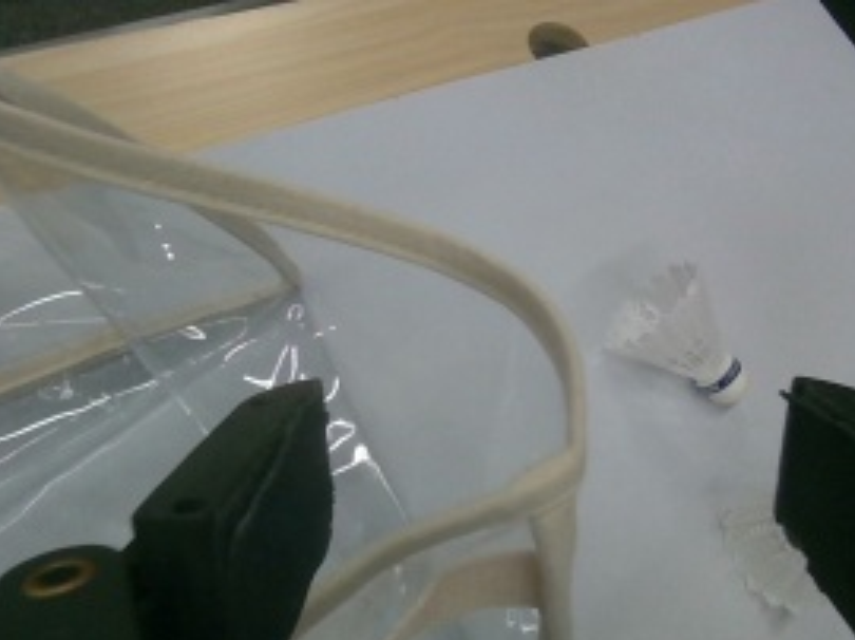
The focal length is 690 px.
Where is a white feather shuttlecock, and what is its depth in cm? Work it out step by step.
Location: (771, 562)
Edge pixels: (731, 510), (802, 607)
Span in the image = √((802 - 731)² + (607 - 510)²) = 120 px
Actual span ≈ 6.3 cm
Depth = focal length · actual span / span in the image = 690 · 6.3 / 120 = 36.2 cm
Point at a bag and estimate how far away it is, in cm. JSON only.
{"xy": [42, 346], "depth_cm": 30.0}
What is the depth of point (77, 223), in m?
0.321
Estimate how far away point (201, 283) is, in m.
0.331
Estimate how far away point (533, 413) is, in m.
0.362
